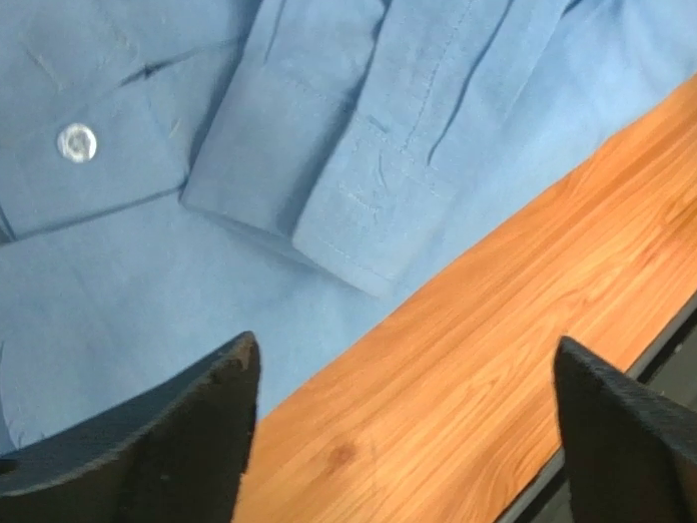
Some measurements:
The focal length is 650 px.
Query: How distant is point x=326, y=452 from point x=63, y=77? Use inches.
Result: 7.5
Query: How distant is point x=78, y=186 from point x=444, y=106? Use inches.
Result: 6.0
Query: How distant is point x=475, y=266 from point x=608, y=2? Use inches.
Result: 6.3
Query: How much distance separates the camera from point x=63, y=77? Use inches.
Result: 8.4
